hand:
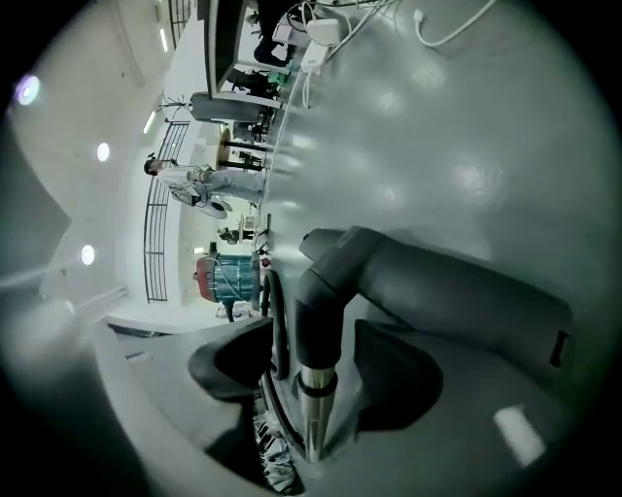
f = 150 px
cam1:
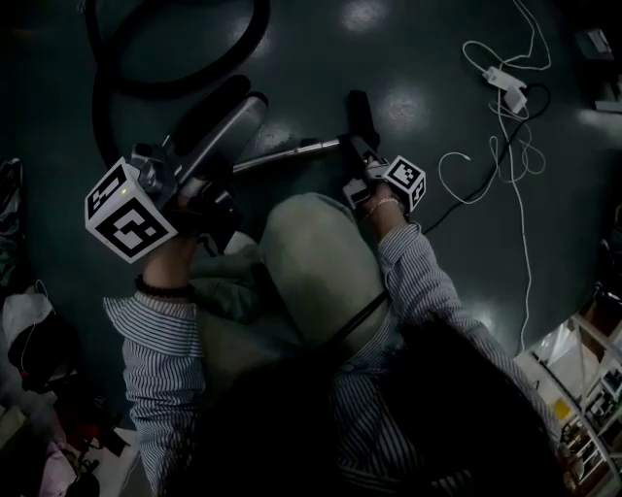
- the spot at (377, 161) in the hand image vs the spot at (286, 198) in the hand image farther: The spot at (286, 198) in the hand image.
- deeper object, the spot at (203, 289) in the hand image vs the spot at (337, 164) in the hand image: The spot at (203, 289) in the hand image.
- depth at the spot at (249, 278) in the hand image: 32 inches.
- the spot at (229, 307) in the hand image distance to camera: 34 inches.
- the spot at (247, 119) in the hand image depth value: 110 inches.
